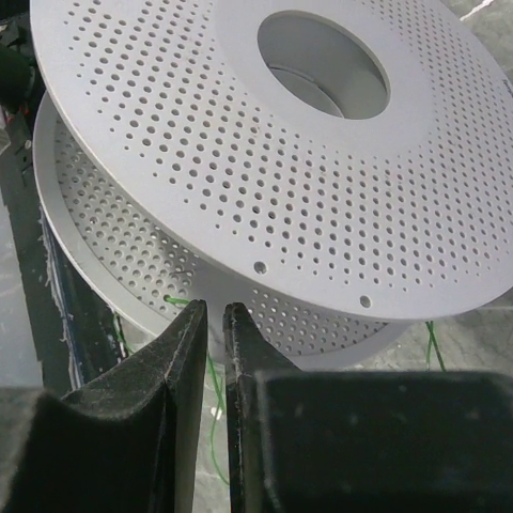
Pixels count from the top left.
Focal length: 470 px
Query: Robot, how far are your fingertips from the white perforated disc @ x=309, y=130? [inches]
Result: Looks like 2.5 in.
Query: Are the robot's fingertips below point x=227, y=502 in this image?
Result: No.
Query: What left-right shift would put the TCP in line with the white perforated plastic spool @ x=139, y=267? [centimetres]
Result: 3.0 cm to the left, more or less.
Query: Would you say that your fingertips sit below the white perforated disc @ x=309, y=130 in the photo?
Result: Yes.
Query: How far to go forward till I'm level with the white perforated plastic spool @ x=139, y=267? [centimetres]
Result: Around 2.6 cm forward.
